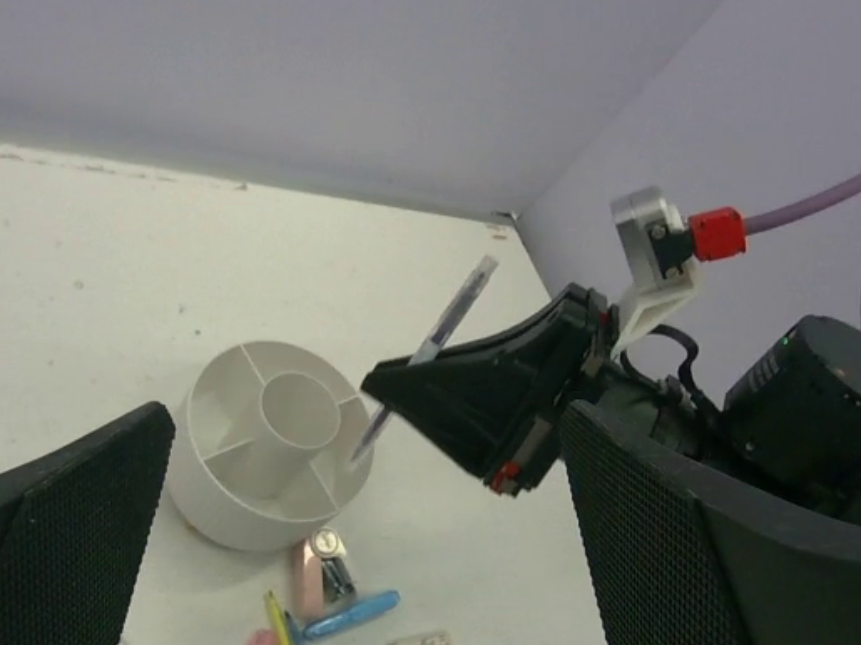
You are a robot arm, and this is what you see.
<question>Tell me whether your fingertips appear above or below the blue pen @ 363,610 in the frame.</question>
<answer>above</answer>
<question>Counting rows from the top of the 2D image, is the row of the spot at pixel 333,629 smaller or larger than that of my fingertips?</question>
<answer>larger</answer>
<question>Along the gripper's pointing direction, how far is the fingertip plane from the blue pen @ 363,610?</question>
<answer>around 10.4 cm</answer>
